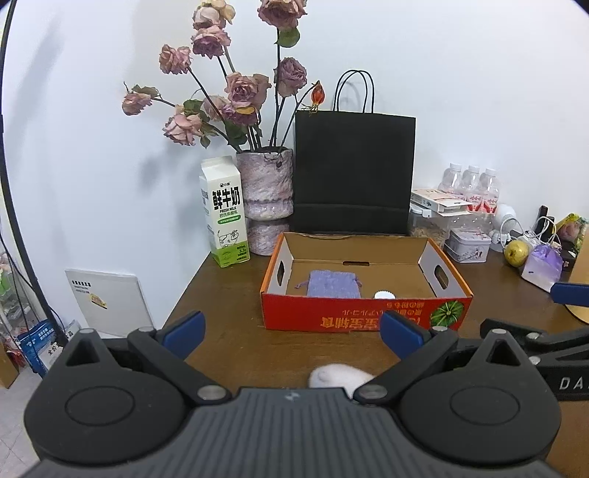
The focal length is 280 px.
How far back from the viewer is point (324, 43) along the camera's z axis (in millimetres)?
521

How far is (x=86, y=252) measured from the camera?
0.820 meters

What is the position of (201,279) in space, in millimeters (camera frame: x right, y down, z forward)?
(-191, 73, 550)

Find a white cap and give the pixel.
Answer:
[384,295]

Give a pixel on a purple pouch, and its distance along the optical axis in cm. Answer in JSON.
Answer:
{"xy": [333, 284], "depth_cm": 51.3}

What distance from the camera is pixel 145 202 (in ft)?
2.382

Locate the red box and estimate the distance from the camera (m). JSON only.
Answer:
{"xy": [364, 316], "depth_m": 0.382}

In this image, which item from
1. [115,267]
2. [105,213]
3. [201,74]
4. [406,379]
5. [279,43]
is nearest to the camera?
[406,379]

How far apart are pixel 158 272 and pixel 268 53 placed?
2.386ft

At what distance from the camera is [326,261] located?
60.2 cm

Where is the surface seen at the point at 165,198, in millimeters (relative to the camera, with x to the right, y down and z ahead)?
(-362, -134, 717)

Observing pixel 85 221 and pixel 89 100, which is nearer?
pixel 89 100

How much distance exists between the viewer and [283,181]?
56.7cm

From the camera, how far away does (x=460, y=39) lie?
461 mm

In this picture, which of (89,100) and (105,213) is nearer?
(89,100)

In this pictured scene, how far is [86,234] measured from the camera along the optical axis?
788 mm

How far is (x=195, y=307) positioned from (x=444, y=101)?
0.739 metres

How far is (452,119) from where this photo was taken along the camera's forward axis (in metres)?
0.567

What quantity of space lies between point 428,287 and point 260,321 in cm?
33.7

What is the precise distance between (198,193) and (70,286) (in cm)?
80.6
